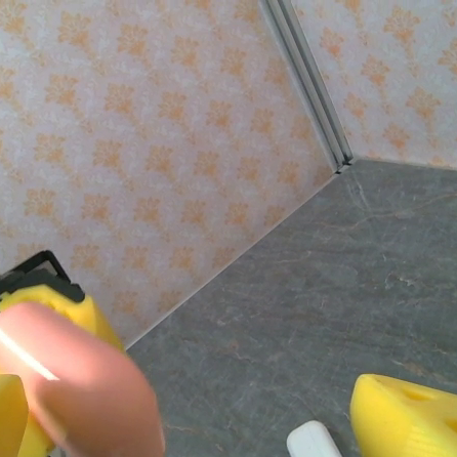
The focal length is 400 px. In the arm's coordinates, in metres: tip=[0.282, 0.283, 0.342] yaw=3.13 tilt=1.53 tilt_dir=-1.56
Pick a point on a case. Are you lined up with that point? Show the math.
Case: pixel (76, 393)
Spot straight below the gripper: below the picture
Offset right in the picture ≈ -0.022 m
Offset up in the picture ≈ -0.001 m
Picture right, in the arm's axes = (cos(yaw), sin(yaw)) = (cos(3.13), sin(3.13)) = (-1.000, 0.012)
Picture up, in the arm's axes = (-sin(yaw), cos(yaw)) = (-0.012, -1.000)
Move = offset right × picture right + offset up × picture up = -0.022 × (-1.000, 0.012) + (-0.001) × (-0.012, -1.000) = (0.022, 0.001) m
New position = tip + move = (0.282, 0.283) + (0.022, 0.001) = (0.304, 0.284) m
Distance to move = √(0.022² + 0.001²) = 0.022 m
Lined up (within 0.02 m)? 0.022 ≥ 0.02, so no
